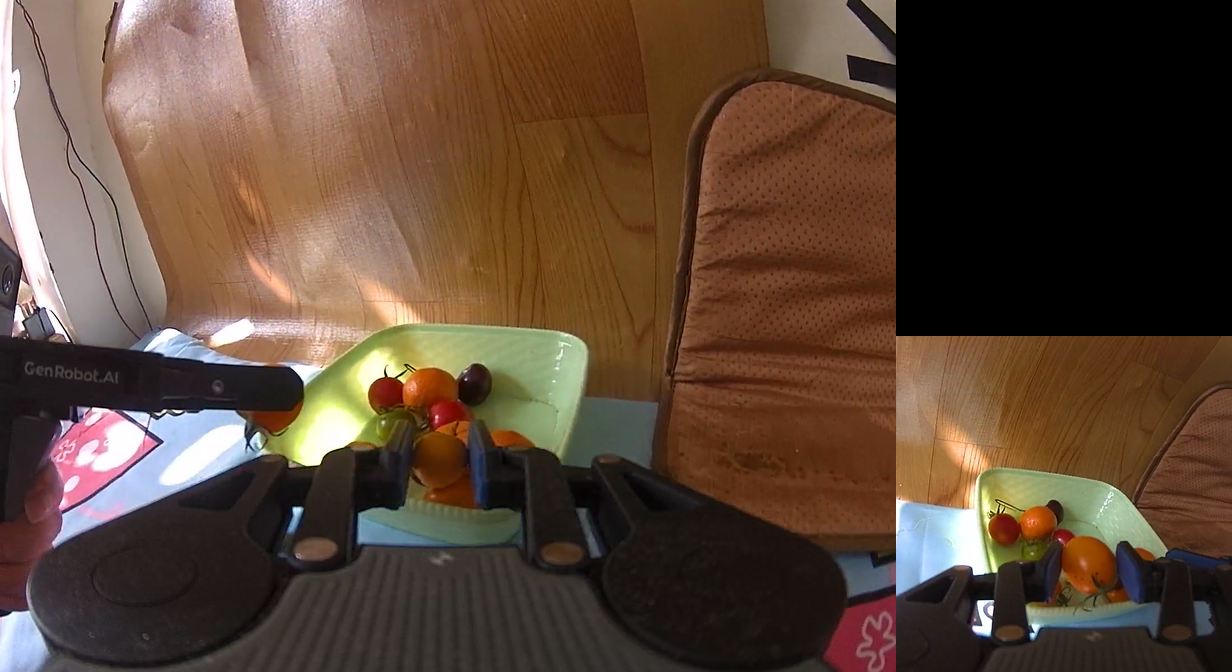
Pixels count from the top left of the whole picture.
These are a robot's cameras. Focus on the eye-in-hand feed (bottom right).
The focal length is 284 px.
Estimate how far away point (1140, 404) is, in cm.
33.9
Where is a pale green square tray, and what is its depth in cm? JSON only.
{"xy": [1109, 499], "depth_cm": 34.1}
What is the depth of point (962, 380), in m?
0.244
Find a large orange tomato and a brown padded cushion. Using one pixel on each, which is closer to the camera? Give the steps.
Large orange tomato: at (1088, 563), depth ~ 14.4 cm
Brown padded cushion: at (1212, 480), depth ~ 45.4 cm
Depths: 14.4 < 45.4
Closer to the camera: large orange tomato
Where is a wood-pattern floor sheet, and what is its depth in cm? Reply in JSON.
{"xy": [1011, 354], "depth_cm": 24.2}
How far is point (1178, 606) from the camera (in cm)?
7.2
